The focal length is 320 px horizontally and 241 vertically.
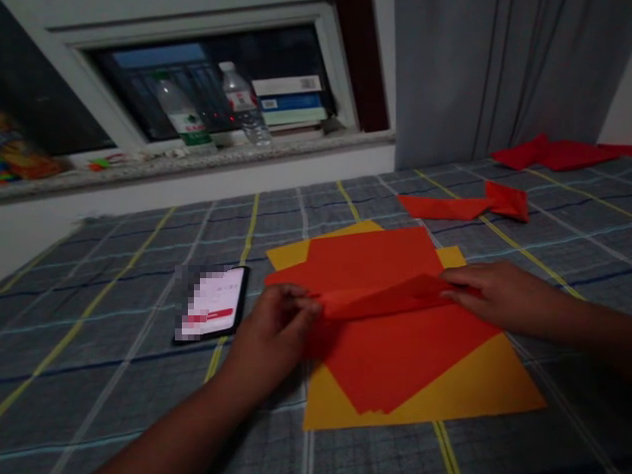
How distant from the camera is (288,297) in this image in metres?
0.356

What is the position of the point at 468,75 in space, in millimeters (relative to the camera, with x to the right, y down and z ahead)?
(334, -473, 665)

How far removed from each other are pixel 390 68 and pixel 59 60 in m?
0.699

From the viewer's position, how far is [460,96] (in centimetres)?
69.8

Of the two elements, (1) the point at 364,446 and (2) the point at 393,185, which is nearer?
(1) the point at 364,446

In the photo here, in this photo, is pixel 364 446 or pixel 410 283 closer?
pixel 364 446

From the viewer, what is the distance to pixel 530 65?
65.5 centimetres

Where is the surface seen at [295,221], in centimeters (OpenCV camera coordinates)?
(-3.7, -4.3, 68.8)

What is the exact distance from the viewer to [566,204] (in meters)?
0.519

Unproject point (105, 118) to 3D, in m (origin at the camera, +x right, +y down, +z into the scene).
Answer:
(-0.494, -0.379, 0.888)

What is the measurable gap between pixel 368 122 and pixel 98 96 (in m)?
0.628

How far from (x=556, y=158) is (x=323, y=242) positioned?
61.4cm

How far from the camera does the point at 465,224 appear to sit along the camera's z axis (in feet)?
1.759

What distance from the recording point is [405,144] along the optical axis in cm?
80.9

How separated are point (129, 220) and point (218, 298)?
1.788 ft

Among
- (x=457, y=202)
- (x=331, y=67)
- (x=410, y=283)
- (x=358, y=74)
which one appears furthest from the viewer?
(x=331, y=67)

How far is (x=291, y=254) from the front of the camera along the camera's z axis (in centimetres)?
57.0

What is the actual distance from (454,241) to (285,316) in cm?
31.6

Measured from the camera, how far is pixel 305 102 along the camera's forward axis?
80.7 cm

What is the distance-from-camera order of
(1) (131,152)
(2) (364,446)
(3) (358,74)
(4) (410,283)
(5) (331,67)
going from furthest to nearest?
(1) (131,152) → (5) (331,67) → (3) (358,74) → (4) (410,283) → (2) (364,446)

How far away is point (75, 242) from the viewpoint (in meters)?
0.824

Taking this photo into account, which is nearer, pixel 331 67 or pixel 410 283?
pixel 410 283

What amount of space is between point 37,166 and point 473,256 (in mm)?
999
